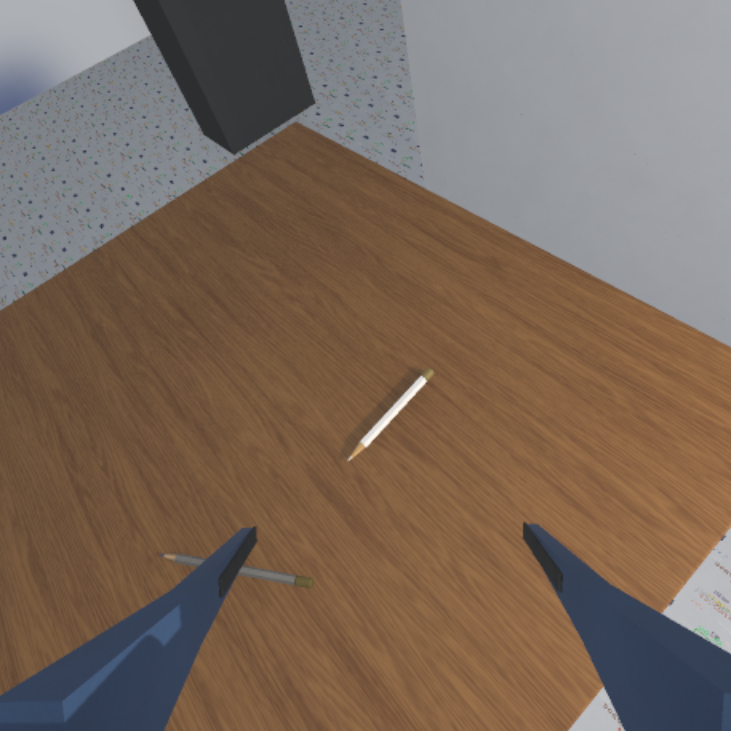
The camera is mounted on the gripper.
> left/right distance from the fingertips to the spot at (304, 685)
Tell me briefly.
6.0 cm to the left to line up with the spot at (304, 685).
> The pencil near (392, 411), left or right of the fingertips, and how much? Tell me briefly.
About 0.4 cm to the right.
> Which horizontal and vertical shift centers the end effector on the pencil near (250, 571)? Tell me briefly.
Shift 11.1 cm to the left and 12.3 cm down.
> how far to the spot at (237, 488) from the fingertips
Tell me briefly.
Looks like 29.7 cm.
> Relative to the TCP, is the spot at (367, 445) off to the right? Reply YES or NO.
NO
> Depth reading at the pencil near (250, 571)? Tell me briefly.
About 37.5 cm.
